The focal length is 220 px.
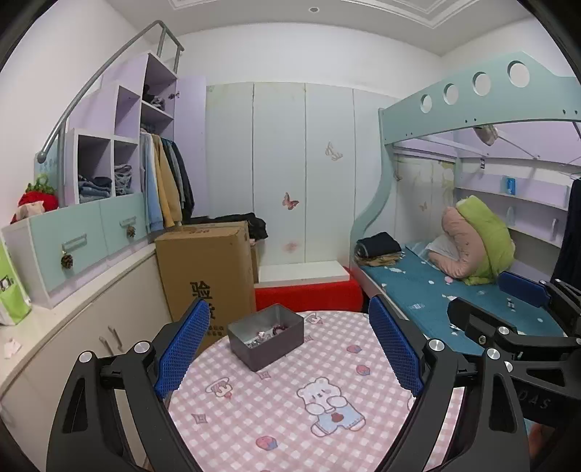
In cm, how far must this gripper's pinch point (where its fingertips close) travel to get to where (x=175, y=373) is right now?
7.7

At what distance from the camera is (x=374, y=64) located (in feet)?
4.625

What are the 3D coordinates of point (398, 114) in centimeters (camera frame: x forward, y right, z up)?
(126.6, 79.7, 91.1)

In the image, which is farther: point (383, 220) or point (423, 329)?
point (383, 220)

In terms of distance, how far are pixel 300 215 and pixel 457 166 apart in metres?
1.674

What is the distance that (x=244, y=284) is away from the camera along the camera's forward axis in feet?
3.475

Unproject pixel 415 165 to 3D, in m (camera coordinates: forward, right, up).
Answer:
(1.660, 1.139, 0.679)

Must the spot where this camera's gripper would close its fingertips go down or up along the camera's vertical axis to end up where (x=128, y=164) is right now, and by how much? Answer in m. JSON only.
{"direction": "up", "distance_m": 0.459}

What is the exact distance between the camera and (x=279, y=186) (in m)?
1.652

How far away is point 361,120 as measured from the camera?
5.080ft

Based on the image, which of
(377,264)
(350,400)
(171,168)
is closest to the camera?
(350,400)

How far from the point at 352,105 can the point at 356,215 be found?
36.27 inches

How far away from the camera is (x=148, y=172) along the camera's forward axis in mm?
1004

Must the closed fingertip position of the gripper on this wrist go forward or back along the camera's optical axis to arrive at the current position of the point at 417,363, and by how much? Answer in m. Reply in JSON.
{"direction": "back", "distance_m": 0.068}

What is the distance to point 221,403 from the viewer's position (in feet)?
1.002

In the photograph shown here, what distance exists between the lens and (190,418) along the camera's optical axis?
0.262 m

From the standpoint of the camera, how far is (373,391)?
0.315m

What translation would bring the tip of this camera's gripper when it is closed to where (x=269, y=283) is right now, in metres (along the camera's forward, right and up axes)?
(1.374, -0.116, -0.246)

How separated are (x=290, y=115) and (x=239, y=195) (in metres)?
0.729

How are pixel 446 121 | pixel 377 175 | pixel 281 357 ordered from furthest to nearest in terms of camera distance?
pixel 377 175 > pixel 446 121 > pixel 281 357

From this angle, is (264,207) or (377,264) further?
(264,207)

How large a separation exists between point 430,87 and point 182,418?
1.642 m

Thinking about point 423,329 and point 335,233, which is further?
point 335,233

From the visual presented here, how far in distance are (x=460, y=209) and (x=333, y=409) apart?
1653mm

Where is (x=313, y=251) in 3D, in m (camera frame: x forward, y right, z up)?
(1.810, 0.217, -0.079)

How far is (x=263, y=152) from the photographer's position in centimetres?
157.0

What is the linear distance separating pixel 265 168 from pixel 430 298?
1.414 meters
